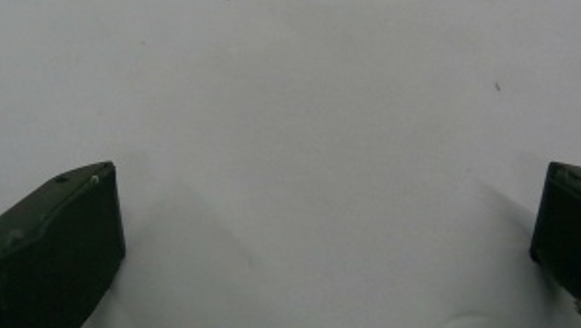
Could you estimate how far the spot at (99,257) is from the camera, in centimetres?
About 7.6 centimetres.
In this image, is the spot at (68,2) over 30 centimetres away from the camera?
No.
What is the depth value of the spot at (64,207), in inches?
About 2.6 inches.
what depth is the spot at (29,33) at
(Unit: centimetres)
About 12.4 centimetres.
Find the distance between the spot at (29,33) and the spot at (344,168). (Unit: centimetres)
About 10.2 centimetres.
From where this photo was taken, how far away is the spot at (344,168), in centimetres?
About 10.5 centimetres.
